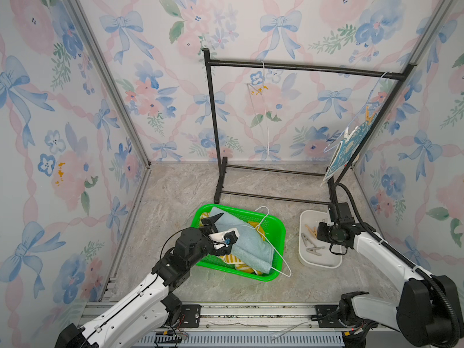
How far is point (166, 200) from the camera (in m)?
1.074
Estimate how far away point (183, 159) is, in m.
1.269
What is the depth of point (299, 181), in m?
1.158
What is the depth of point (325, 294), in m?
0.809
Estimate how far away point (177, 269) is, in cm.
59.4
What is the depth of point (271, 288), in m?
0.823
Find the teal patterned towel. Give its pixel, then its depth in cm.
(346, 148), 84.0 cm
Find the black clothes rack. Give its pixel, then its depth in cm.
(333, 202), 105.5 cm
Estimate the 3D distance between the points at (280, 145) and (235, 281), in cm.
72.8
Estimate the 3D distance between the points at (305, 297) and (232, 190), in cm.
57.8
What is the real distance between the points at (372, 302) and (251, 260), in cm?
37.4
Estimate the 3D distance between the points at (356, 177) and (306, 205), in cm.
41.3
